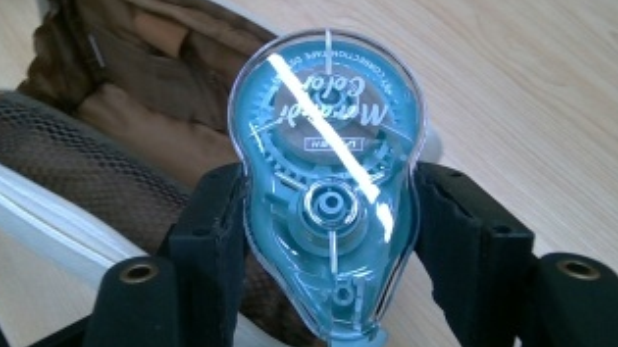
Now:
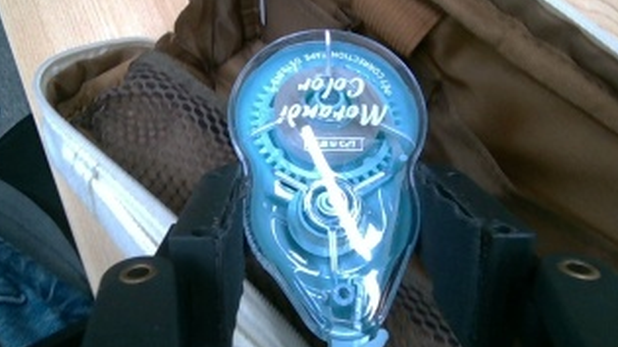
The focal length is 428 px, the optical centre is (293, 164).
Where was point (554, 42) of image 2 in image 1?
[242, 28]
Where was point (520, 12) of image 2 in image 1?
[221, 16]
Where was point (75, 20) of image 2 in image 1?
out of view
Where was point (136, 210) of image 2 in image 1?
out of view
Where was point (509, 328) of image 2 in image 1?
on the gripper
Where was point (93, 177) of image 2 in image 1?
out of view
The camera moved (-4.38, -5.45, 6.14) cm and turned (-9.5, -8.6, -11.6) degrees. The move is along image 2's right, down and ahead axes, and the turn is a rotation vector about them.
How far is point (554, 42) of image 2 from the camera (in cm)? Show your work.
Same point in image 1: (242, 28)
Lens distortion: small
Without the rotation = (242, 28) rotated by (9.5, 8.6, 11.6) degrees = (343, -56)
Disparity in x = 343 - 554 = -211 px
Pixels from centre = 343 - 293 = 50 px
Depth = (focal length * move right - pixels from centre * move ahead) / disparity = (428 * (-4.38) - 50 * 6.14) / (-211) = (-1874.64 - 307) / (-211) = -2181.64 / (-211) = 10.3 cm
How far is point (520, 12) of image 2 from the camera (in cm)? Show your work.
Same point in image 1: (221, 16)
Lens distortion: small
Without the rotation = (221, 16) rotated by (9.5, 8.6, 11.6) degrees = (323, -73)
Disparity in x = 323 - 520 = -197 px
Pixels from centre = 323 - 293 = 30 px
Depth = (focal length * move right - pixels from centre * move ahead) / disparity = (428 * (-4.38) - 30 * 6.14) / (-197) = (-1874.64 - 184.2) / (-197) = -2058.84 / (-197) = 10.5 cm
